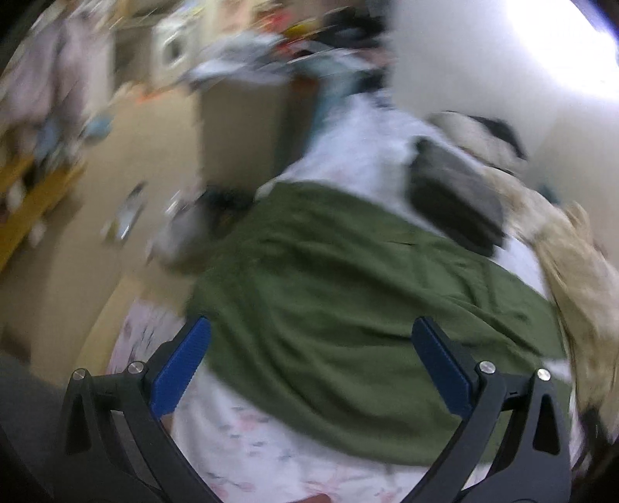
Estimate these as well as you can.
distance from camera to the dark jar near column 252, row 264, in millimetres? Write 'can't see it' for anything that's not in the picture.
can't see it
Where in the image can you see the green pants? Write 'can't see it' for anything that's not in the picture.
column 348, row 310
